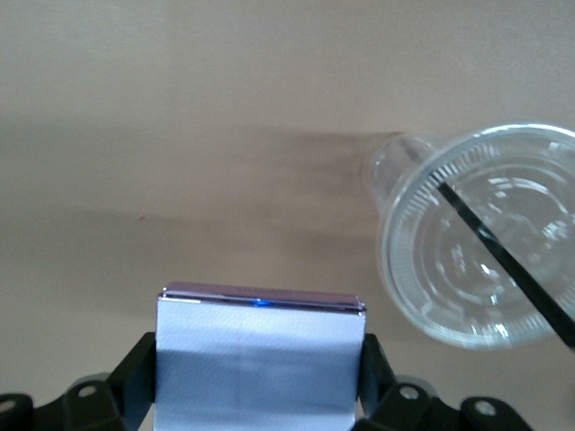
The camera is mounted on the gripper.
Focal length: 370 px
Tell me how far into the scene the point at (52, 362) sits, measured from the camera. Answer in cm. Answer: 35.6
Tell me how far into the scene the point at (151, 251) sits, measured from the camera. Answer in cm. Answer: 31.7
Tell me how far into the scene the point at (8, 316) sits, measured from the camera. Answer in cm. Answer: 34.0
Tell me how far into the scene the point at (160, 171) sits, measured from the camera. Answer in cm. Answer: 29.4
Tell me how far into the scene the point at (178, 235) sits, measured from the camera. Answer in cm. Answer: 31.1
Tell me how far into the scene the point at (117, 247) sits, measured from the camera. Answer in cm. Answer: 31.6
